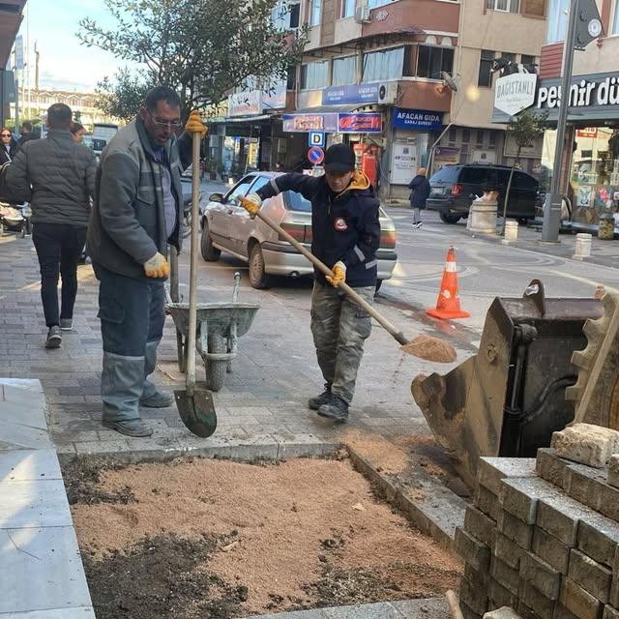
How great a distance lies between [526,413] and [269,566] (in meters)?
1.51

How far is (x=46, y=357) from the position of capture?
21.9ft

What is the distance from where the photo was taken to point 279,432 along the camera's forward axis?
5.12 meters

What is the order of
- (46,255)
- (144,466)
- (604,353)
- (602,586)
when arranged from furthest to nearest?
(46,255), (144,466), (604,353), (602,586)

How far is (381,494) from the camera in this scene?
4496 millimetres

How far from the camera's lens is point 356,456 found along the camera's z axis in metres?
4.88

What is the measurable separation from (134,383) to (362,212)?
6.03 ft

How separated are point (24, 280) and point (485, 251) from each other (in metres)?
11.3

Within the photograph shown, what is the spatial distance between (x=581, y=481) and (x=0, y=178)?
32.2ft

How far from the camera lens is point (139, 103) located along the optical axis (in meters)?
13.9

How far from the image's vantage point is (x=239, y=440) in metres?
4.91

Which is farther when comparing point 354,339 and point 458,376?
point 354,339

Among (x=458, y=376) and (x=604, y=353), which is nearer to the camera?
(x=604, y=353)

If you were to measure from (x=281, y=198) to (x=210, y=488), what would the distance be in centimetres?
711

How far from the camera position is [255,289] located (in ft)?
37.4

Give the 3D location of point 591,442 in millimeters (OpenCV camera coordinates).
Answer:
(882, 416, 2590)

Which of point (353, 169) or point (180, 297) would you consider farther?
point (180, 297)

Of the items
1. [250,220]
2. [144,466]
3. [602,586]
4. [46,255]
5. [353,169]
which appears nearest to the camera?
[602,586]

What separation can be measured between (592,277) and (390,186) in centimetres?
2268

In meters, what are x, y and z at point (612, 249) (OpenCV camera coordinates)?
(7.44, -1.48, 20.31)

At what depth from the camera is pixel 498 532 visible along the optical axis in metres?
2.74

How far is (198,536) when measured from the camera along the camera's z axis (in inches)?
149

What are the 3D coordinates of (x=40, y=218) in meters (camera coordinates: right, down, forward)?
(-2.27, -0.77, 6.99)
